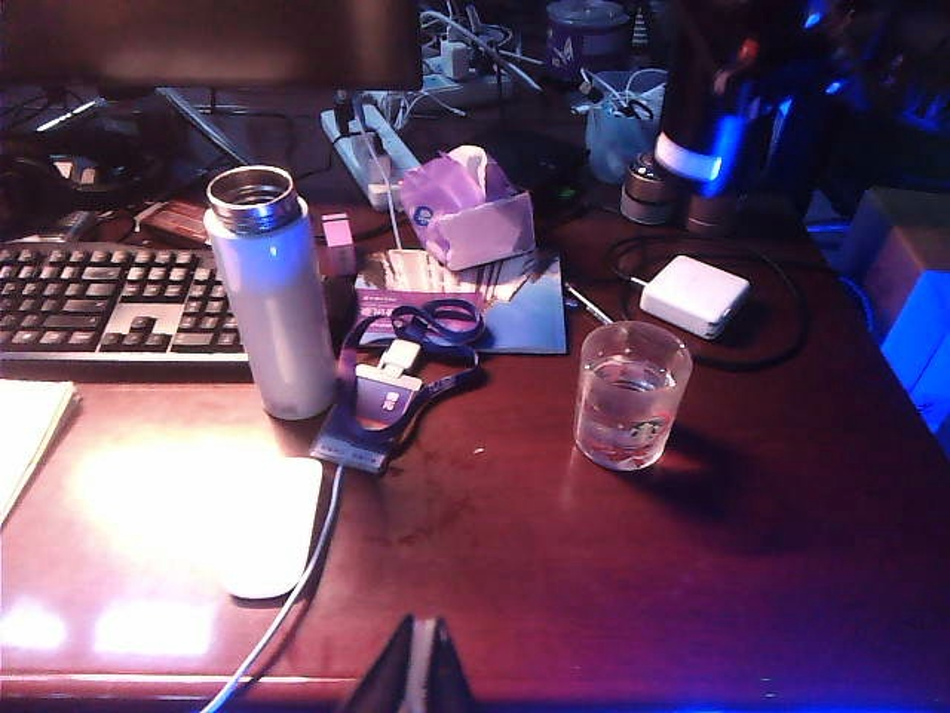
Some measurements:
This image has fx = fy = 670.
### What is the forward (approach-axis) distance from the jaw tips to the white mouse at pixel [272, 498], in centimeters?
31.8

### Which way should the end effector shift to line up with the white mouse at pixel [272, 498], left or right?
left

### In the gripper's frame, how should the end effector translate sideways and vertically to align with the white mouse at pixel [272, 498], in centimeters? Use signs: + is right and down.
[-15.2, 25.1]

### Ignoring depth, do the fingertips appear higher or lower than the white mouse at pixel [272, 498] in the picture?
lower

